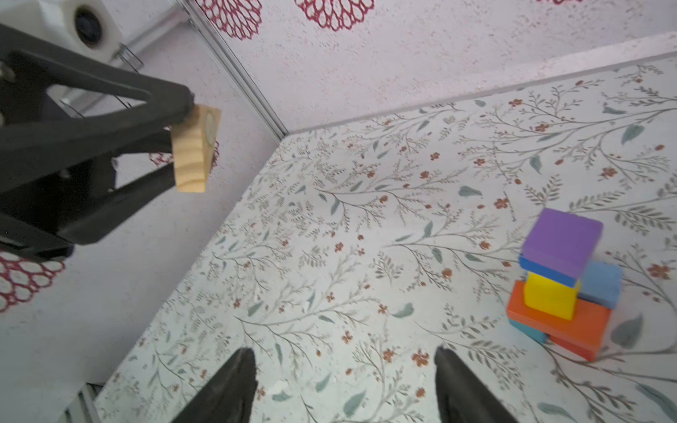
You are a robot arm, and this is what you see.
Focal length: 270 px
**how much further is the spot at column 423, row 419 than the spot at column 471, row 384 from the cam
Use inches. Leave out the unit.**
7

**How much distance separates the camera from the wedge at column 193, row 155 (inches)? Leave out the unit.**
5

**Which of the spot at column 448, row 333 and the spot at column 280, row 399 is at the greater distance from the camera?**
spot at column 280, row 399

